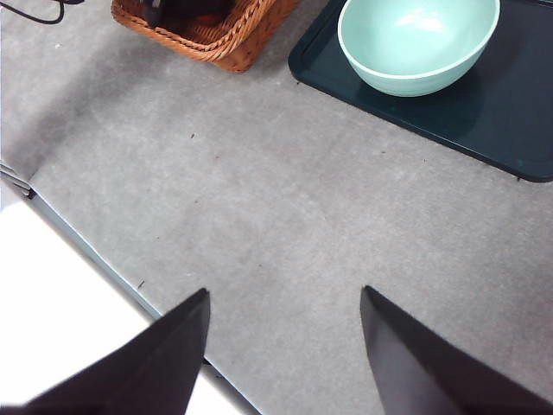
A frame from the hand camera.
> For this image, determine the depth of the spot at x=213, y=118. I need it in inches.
16.1
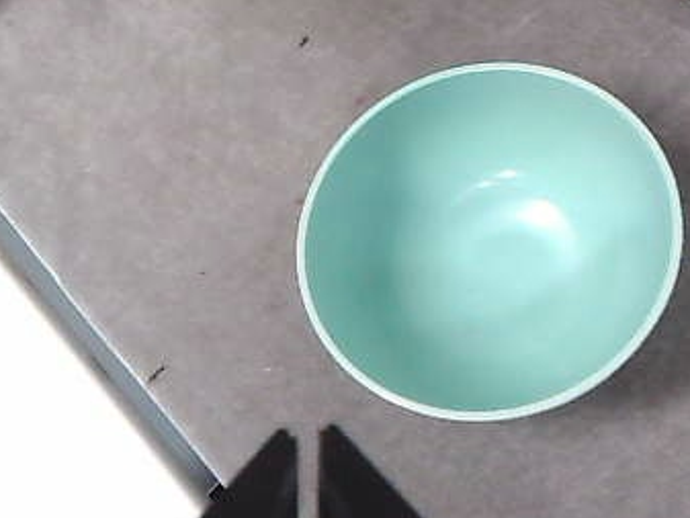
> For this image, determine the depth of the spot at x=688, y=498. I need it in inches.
11.7
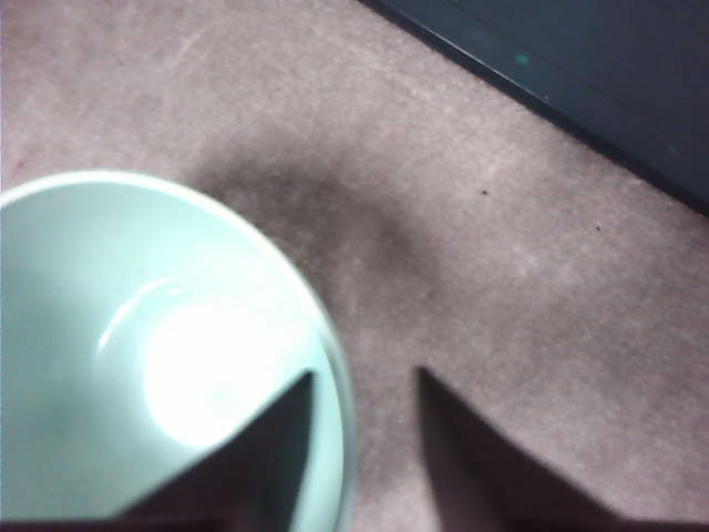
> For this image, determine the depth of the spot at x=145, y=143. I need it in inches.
6.7
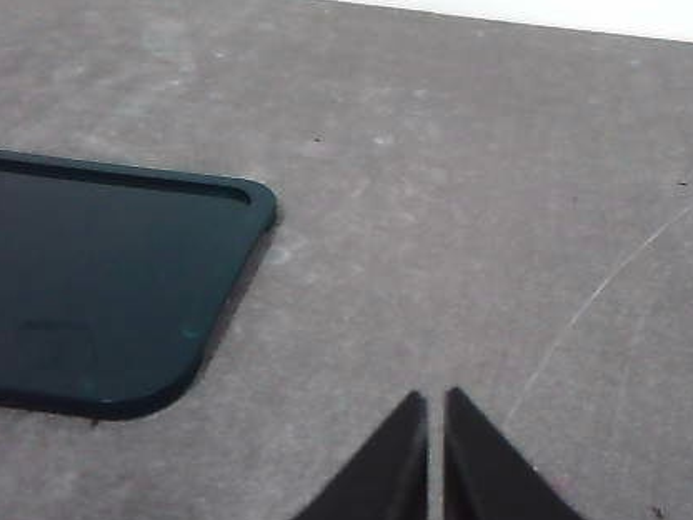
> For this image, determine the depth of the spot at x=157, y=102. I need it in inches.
19.5
